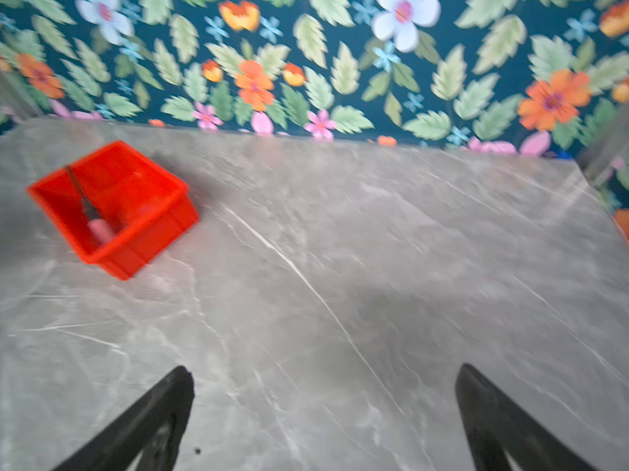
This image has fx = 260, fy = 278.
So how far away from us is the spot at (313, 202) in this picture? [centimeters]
40 centimeters.

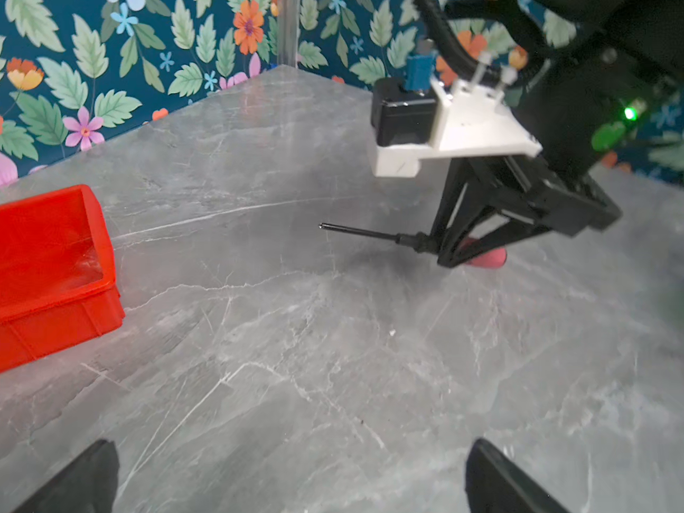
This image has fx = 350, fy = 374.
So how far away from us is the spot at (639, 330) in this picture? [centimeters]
36 centimeters.

